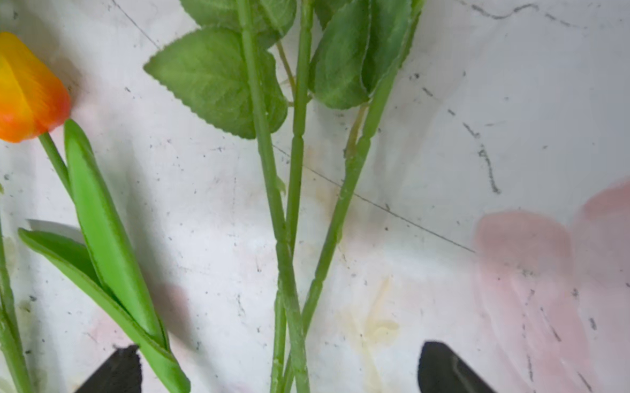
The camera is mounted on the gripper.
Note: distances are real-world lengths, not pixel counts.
(1) how far between point (484, 274) and point (563, 287)
Solution: Around 2.9 centimeters, point to point.
(2) For this image, determine the depth of point (563, 287).
Solution: 15.7 centimeters from the camera.
(3) I need to know: is point (484, 274) nearer the camera than point (272, 15) is?
Solution: No.
(4) From this vantage point, how far off is point (242, 340)?
Solution: About 17.4 centimeters from the camera.
(5) Tell me the distance from the viewpoint to point (580, 242).
Solution: Maybe 15.3 centimeters.
(6) What's the 3D distance point (272, 15) to point (505, 246)?
Solution: Around 12.4 centimeters, point to point.
